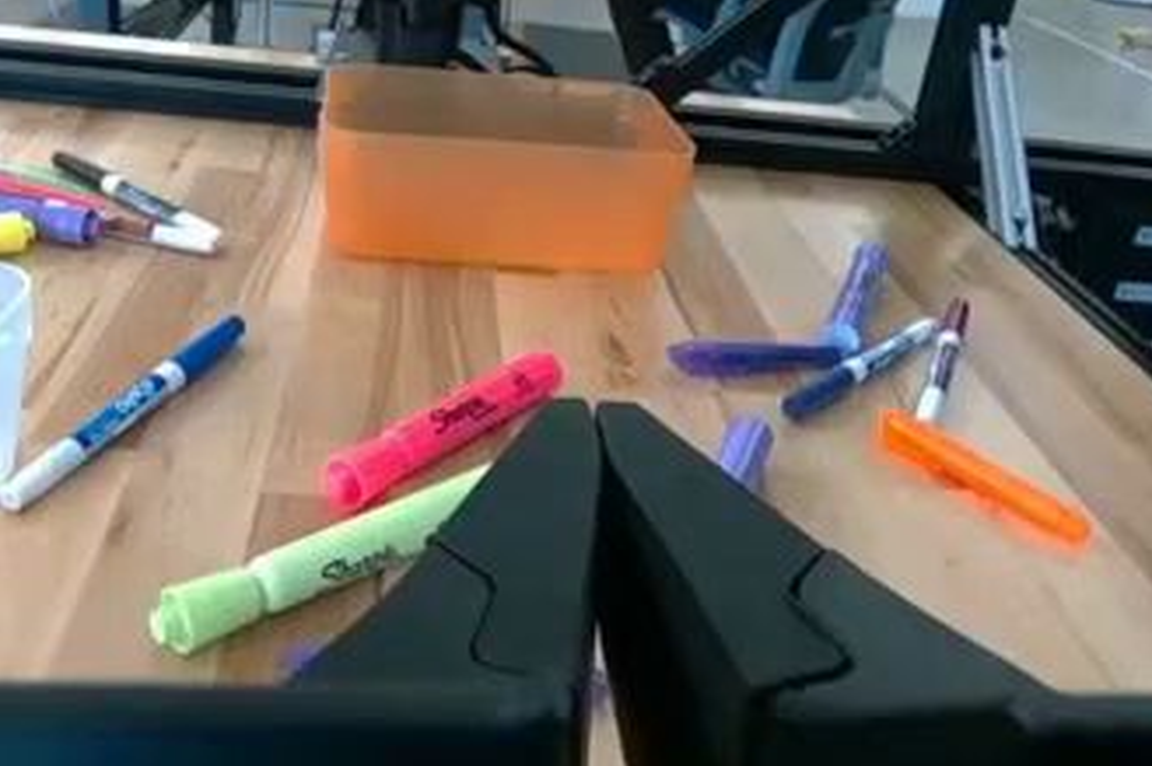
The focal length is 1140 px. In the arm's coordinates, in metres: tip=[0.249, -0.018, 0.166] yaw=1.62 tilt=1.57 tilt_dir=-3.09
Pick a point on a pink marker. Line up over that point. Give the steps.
Pink marker: pixel (369, 466)
Spot straight below the gripper: below the picture
Error right in the picture ≈ -0.042 m
Error up in the picture ≈ 0.235 m
Picture right, in the arm's axes = (cos(yaw), sin(yaw)) = (cos(1.62), sin(1.62)) = (-0.049, 0.999)
Picture up, in the arm's axes = (-sin(yaw), cos(yaw)) = (-0.999, -0.049)
Move = error right × picture right + error up × picture up = -0.042 × (-0.049, 0.999) + 0.235 × (-0.999, -0.049) = (-0.233, -0.053) m
Goal = tip + move = (0.249, -0.018) + (-0.233, -0.053) = (0.016, -0.071) m
Distance to move = √((-0.233)² + (-0.053)²) = 0.239 m
Lined up already (within 0.02 m)? 0.239 ≥ 0.02, so no
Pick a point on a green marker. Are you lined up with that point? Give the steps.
Green marker: pixel (204, 606)
Spot straight below the gripper: below the picture
Error right in the picture ≈ -0.079 m
Error up in the picture ≈ 0.165 m
Picture right, in the arm's axes = (cos(yaw), sin(yaw)) = (cos(1.62), sin(1.62)) = (-0.049, 0.999)
Picture up, in the arm's axes = (-sin(yaw), cos(yaw)) = (-0.999, -0.049)
Move = error right × picture right + error up × picture up = -0.079 × (-0.049, 0.999) + 0.165 × (-0.999, -0.049) = (-0.161, -0.087) m
Goal = tip + move = (0.249, -0.018) + (-0.161, -0.087) = (0.088, -0.105) m
Distance to move = √((-0.161)² + (-0.087)²) = 0.183 m
Lined up (within 0.02 m)? 0.183 ≥ 0.02, so no
